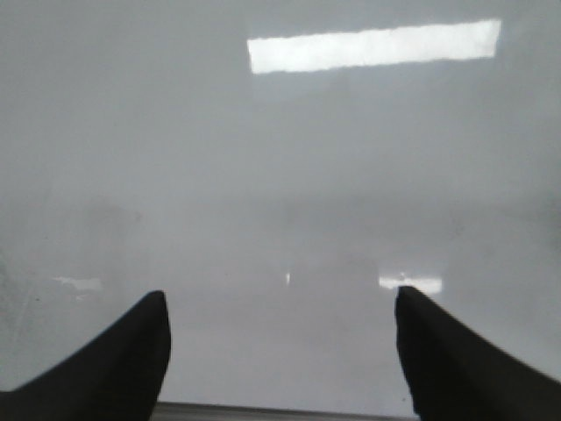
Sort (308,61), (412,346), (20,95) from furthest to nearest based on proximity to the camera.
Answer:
(20,95)
(308,61)
(412,346)

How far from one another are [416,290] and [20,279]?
32.7 centimetres

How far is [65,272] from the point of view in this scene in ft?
1.080

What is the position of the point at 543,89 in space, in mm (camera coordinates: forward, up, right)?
(301, 77, 180)

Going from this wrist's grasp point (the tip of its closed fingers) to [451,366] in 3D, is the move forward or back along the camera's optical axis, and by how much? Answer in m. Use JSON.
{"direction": "back", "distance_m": 0.035}

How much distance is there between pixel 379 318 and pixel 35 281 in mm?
259

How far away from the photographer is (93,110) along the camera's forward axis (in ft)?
1.111

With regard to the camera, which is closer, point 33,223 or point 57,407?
point 57,407

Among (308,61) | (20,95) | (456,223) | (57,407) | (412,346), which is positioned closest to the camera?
(57,407)

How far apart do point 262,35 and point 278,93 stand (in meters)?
0.047

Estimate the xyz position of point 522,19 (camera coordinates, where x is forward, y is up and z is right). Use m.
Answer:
(0.307, 0.129, 0.169)

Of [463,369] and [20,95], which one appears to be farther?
[20,95]

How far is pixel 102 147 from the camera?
0.335 meters

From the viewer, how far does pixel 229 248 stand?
316 mm

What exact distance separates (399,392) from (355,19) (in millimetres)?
267

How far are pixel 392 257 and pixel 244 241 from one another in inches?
4.17

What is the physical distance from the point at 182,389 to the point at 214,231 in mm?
115

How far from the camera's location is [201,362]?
310 millimetres

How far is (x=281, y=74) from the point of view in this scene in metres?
0.324

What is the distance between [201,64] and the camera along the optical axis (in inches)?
13.06

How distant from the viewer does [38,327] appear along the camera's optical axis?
32.8cm

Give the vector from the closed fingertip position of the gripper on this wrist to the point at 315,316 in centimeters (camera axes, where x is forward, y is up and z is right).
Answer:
(18.6, -4.9, 2.1)

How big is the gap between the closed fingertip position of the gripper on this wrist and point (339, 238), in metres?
0.194

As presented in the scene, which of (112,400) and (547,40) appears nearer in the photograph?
(112,400)

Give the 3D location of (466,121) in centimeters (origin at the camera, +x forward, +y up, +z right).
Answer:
(30.5, 5.6, 12.9)

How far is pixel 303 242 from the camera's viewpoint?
0.310 meters

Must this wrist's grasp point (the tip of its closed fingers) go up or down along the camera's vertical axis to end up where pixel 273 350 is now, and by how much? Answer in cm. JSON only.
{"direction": "down", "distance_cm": 7.4}
